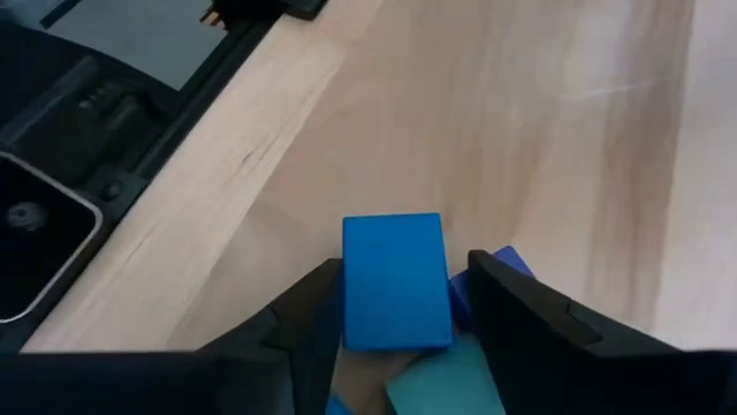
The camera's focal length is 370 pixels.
The blue bar near 396,279 is how far from the camera?
Around 3.7 inches.

Could you estimate how far the point at 202,295 is from the camera?
Looks like 4.5 inches.

whether the point at 661,325 is farther from the viewer than the point at 113,89
Return a boolean.
false

What's the z-distance of the point at 715,171 from the camera?
Roughly 4.8 inches from the viewpoint.

What distance is there between the point at 661,325 and the blue bar near 396,279?
~3.0 inches

Checking: how far is the point at 369,369 from my camera right now?
Roughly 3.9 inches from the viewpoint.

For this image, is the point at 447,153 less than 3 inches away from the camera? Return a boolean.
false

